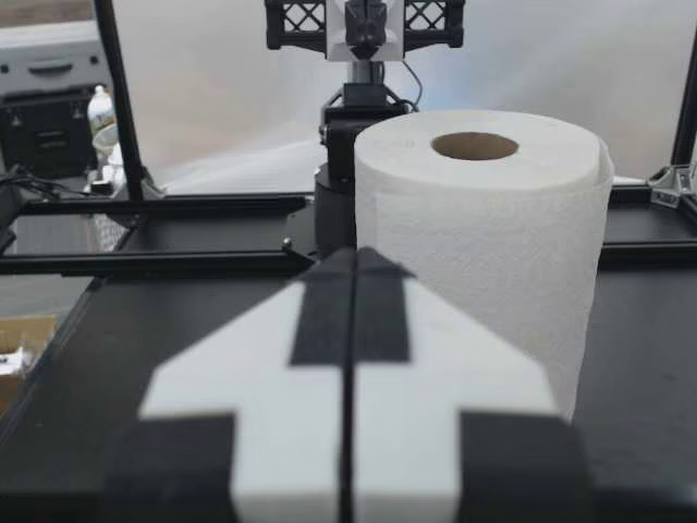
Find the distance between the paper towel roll at (479, 239) and the camera. No need to be exact. Use a full sentence.
The paper towel roll at (479, 239) has a depth from the camera of 33 centimeters.
What's the distance between the paper towel roll at (479, 239) and point (270, 262)? No need to be exact. Use a full sentence.
The direct distance between the paper towel roll at (479, 239) and point (270, 262) works out to 52 centimeters.
whats closer to the camera point (99, 347) or point (669, 58)
Use a full sentence.
Checking point (99, 347) against point (669, 58), the one with less depth is point (99, 347).
distance camera point (585, 399)
No need to be exact. Use a full sentence.
Seen from the camera, point (585, 399) lies at a depth of 60 centimeters.
What's the depth of point (623, 39) in this frame? No need to be exact. Tell me briefly.
Point (623, 39) has a depth from the camera of 95 centimeters.
Distance of point (270, 262) from the lens? No need to be exact. Tell me briefly.
Measured from the camera, point (270, 262) is 82 centimeters away.
Is point (36, 264) less than 100 centimeters from the camera? Write 1 for yes and 0 for no.
1
